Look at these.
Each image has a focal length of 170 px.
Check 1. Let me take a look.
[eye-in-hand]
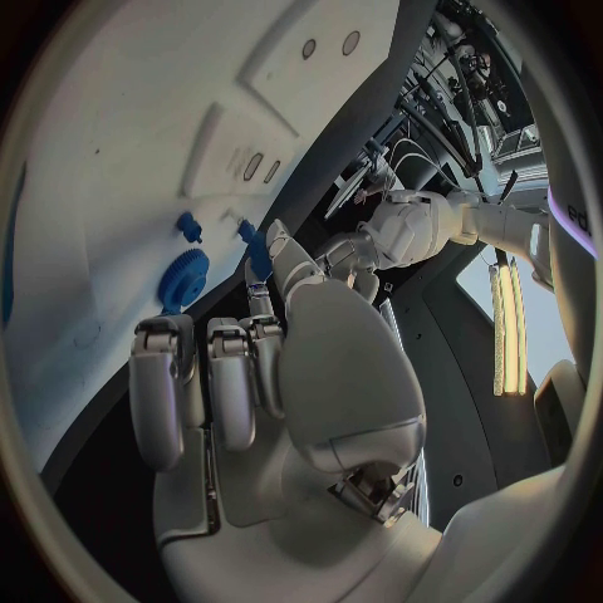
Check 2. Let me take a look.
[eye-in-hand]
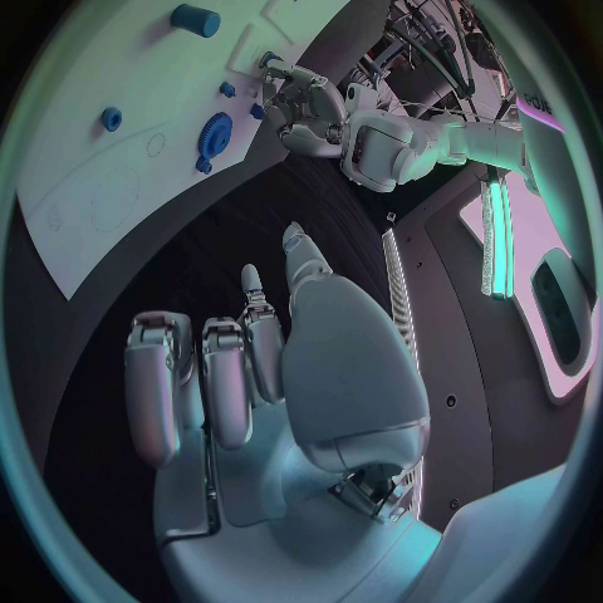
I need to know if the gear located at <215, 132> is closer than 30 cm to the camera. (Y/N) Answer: Y
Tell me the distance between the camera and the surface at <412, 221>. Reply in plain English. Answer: The z-distance from the camera to the surface at <412, 221> is 214.8 cm.
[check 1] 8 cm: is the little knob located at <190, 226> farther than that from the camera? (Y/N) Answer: Y
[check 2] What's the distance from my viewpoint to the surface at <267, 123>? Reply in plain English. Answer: Relative to the camera, the surface at <267, 123> sits at a depth of 32.4 cm.
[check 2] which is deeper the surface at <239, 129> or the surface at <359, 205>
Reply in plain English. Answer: Looking at the surface at <239, 129> and the surface at <359, 205>, the one further back is the surface at <359, 205>.
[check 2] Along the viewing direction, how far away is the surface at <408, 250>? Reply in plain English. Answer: The distance between the lens and the surface at <408, 250> is 200.5 cm.
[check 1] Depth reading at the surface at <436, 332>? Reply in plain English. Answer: Looking through the camera, the surface at <436, 332> is about 153.2 cm away.
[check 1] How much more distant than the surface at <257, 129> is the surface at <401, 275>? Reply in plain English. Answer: The depth gap between the surface at <257, 129> and the farther surface at <401, 275> is 237.0 cm.
